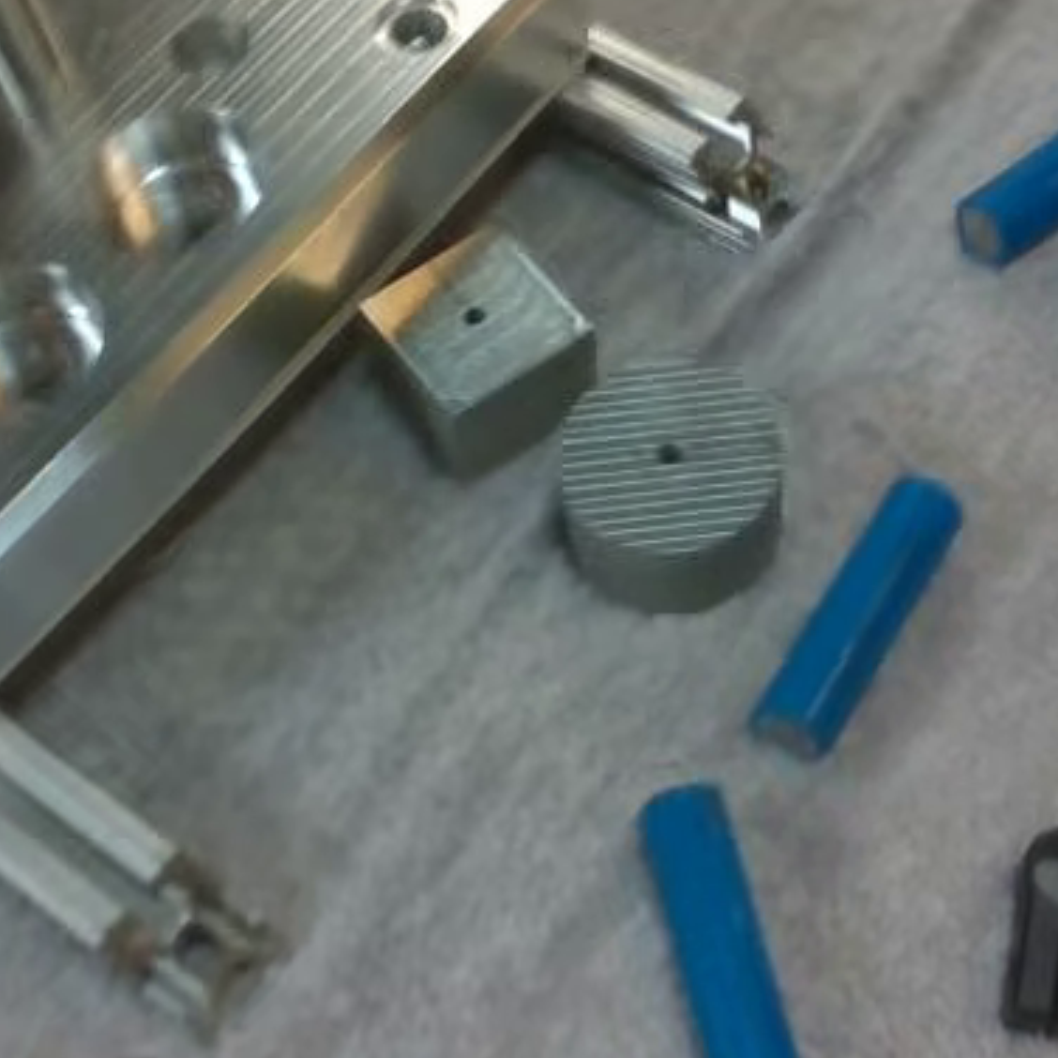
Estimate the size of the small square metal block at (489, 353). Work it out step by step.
Real span: about 4.8 cm
Edges: (431, 262), (543, 437)
Span in the image = sqrt((543 - 431)^2 + (437 - 262)^2) = 208 px
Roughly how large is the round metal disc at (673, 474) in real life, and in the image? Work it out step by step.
Real span: about 5.4 cm
Edges: (673, 367), (673, 612)
Span in the image = 612 - 367 = 245 px
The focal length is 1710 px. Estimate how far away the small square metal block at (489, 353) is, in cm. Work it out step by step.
Depth = focal length * real span / span in the image = 1710 * 4.8 / 208 = 39.5 cm
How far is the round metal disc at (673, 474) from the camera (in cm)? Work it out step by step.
Depth = focal length * real span / span in the image = 1710 * 5.4 / 245 = 37.7 cm
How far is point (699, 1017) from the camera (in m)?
0.33
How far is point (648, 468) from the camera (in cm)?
37.0
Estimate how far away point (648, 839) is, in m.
0.35
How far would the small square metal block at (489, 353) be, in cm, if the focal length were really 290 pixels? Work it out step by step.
Depth = focal length * real span / span in the image = 290 * 4.8 / 208 = 6.7 cm
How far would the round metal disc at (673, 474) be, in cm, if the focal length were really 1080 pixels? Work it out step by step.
Depth = focal length * real span / span in the image = 1080 * 5.4 / 245 = 23.8 cm
